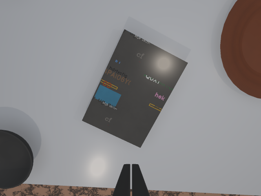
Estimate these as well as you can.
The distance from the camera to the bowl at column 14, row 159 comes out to 40 cm.
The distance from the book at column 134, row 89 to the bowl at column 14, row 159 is 32 cm.
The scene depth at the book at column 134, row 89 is 34 cm.
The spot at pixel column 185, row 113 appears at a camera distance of 38 cm.
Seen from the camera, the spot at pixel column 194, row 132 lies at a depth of 39 cm.
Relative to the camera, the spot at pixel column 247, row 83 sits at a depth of 35 cm.
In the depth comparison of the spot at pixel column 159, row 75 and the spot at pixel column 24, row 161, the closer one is the spot at pixel column 159, row 75.
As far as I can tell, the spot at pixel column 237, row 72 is 35 cm from the camera.
